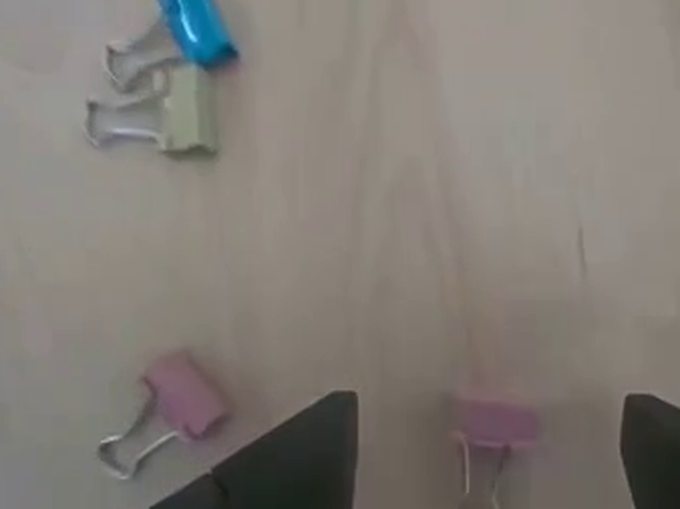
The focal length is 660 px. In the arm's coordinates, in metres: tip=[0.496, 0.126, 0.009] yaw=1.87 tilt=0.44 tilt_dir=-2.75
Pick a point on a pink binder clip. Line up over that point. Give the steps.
Pink binder clip: at (186, 401)
Where the gripper would land: (495, 429)
Error right in the image ≈ -0.056 m
Error up in the image ≈ 0.005 m
Image right, in the arm's axes = (cos(yaw), sin(yaw)) = (cos(1.87), sin(1.87)) = (-0.295, 0.956)
Image up, in the arm's axes = (-sin(yaw), cos(yaw)) = (-0.956, -0.295)
Move = error right × image right + error up × image up = -0.056 × (-0.295, 0.956) + 0.005 × (-0.956, -0.295) = (0.012, -0.055) m
Goal = tip + move = (0.496, 0.126) + (0.012, -0.055) = (0.508, 0.071) m
Length of the move = √(0.012² + (-0.055)²) = 0.056 m
Lined up already (within 0.02 m)? 0.056 ≥ 0.02, so no
